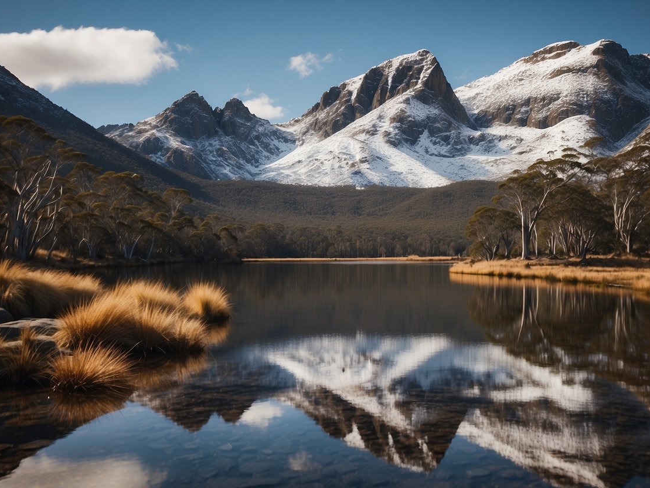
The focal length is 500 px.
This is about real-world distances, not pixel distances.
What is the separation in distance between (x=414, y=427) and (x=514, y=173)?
197ft

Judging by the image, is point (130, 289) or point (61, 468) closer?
point (61, 468)

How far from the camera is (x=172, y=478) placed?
17.3ft

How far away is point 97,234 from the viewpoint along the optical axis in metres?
59.9

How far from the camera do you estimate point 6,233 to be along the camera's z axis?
45.7 meters

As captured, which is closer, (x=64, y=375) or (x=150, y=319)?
(x=64, y=375)

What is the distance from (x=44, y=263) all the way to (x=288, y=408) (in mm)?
44333

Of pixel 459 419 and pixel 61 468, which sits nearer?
pixel 61 468

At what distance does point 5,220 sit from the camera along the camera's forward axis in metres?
44.6

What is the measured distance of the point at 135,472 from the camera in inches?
215

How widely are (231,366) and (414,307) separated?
12891mm

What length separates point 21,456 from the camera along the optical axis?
223 inches

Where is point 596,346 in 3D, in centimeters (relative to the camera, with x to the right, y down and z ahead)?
(696, 263, 1277)

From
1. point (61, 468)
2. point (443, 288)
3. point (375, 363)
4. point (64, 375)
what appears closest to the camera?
point (61, 468)

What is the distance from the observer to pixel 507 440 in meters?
6.38

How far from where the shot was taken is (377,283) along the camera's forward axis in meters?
36.7

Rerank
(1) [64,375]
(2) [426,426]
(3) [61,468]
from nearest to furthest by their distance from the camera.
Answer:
(3) [61,468], (2) [426,426], (1) [64,375]

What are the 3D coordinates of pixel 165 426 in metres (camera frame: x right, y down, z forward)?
(-2.15, 2.47, 6.77)

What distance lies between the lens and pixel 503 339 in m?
14.1

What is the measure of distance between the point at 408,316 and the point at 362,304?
13.5 feet

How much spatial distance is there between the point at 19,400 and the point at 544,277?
3917 cm

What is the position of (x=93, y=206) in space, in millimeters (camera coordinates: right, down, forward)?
(-28147, -4588, 61148)

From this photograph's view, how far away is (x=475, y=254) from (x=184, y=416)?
242 ft
